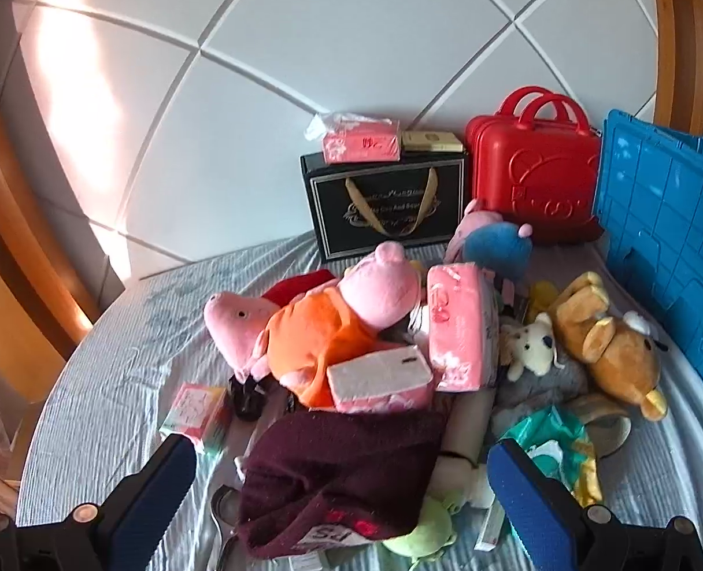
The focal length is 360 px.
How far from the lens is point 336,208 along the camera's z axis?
595 mm

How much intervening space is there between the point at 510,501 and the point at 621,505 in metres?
0.362

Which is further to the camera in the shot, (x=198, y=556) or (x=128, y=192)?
(x=128, y=192)

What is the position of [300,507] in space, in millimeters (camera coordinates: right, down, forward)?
(-41, 179, 248)

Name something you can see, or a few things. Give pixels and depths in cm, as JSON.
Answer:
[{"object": "white-and-pink tissue pack", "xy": [378, 379], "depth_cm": 31.0}, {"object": "upright pink tissue pack", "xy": [460, 326], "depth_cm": 31.3}, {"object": "black gift box", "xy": [385, 212], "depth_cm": 60.8}, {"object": "bed", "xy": [118, 408], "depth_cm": 45.1}, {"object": "green wet-wipe pack", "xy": [558, 448], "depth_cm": 26.7}, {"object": "dark maroon knitted garment", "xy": [338, 477], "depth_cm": 28.1}]

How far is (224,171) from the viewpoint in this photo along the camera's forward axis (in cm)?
65.1

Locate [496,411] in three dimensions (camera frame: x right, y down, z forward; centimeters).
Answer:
(16.1, 13.3, 34.9)

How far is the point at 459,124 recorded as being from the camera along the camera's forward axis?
2.177ft

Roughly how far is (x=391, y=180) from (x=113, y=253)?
2.065 feet

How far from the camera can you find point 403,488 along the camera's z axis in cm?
26.2

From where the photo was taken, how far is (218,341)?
0.400 meters

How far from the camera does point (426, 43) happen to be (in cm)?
55.3

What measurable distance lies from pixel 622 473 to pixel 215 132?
2.724ft

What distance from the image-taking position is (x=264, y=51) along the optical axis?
524mm

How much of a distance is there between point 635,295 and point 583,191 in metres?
0.207

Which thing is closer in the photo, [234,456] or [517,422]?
[517,422]

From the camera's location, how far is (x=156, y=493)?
7.2 cm

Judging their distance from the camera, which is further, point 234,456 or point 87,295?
point 87,295
